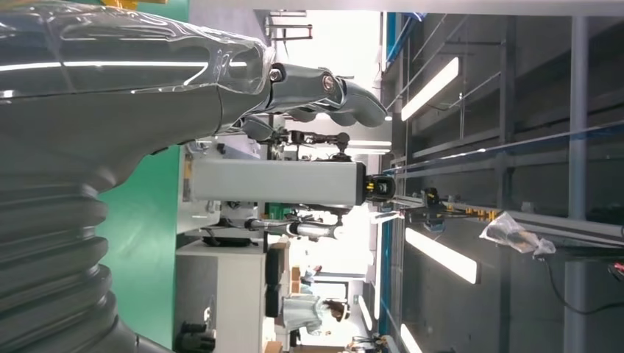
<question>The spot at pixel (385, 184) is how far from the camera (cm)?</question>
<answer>214.9 centimetres.</answer>
